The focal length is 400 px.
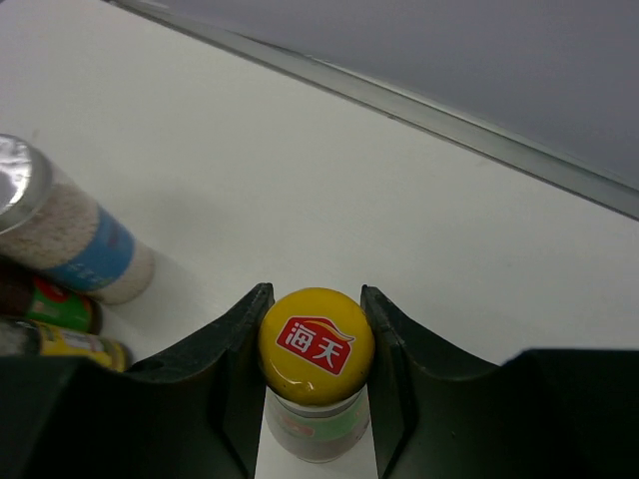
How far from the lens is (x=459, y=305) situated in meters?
0.311

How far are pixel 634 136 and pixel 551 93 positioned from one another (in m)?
0.076

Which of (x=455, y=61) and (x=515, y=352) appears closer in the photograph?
(x=515, y=352)

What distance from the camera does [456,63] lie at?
0.356m

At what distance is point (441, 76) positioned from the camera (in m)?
0.376

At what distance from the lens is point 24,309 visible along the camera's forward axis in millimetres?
237

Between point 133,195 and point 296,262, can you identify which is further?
point 133,195

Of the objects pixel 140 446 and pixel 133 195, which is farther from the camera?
pixel 133 195

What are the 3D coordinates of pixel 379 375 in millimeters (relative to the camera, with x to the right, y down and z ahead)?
(16, 35, 99)

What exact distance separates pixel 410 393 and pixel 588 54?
33.5 cm

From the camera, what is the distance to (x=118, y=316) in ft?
1.041

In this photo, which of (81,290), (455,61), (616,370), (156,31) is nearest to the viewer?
(616,370)

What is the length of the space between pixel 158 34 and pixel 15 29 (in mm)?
176

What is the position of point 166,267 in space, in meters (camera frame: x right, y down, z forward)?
(-0.127, 0.025, 0.333)

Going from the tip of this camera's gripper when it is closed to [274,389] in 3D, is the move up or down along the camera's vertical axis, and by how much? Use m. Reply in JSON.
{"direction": "down", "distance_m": 0.019}

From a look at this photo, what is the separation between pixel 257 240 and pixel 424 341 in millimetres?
263

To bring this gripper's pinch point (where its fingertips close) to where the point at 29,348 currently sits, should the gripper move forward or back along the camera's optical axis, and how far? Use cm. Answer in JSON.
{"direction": "forward", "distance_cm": 5.6}

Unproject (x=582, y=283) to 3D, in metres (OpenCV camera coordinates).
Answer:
(0.215, 0.037, 0.314)

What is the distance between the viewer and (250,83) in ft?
1.358

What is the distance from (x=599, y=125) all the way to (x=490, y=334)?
0.204 metres

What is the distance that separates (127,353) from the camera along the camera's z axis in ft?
0.994

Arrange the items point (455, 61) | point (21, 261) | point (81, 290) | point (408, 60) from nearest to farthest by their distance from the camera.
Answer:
point (21, 261) < point (81, 290) < point (455, 61) < point (408, 60)

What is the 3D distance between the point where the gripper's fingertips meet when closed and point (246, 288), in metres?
0.185

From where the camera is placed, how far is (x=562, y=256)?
0.324m

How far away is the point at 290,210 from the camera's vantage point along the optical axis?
35.1cm

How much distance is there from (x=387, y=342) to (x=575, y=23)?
0.307m

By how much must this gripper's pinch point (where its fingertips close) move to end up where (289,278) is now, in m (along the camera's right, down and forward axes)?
(-0.022, 0.013, 0.176)
